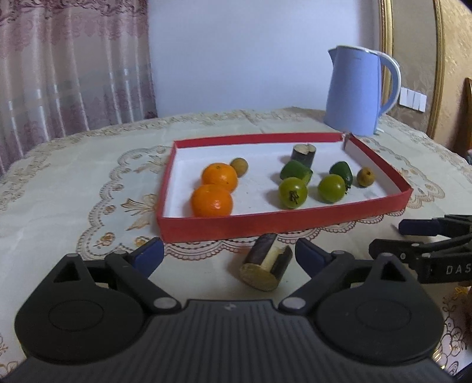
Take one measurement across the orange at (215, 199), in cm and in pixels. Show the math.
True span ≈ 4.1 cm
Opposite edges: (190, 201), (232, 199)
Span in pixels = sqrt((232 - 190)^2 + (201 - 199)^2) = 42 px
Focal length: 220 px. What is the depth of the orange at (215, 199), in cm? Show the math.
Distance from the camera = focal length * true span / span in pixels = 220 * 4.1 / 42 = 21.5 cm
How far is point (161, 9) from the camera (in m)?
0.880
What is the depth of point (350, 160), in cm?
34.2
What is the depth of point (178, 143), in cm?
33.6
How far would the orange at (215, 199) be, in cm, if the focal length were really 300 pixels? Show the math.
Distance from the camera = focal length * true span / span in pixels = 300 * 4.1 / 42 = 29.3 cm
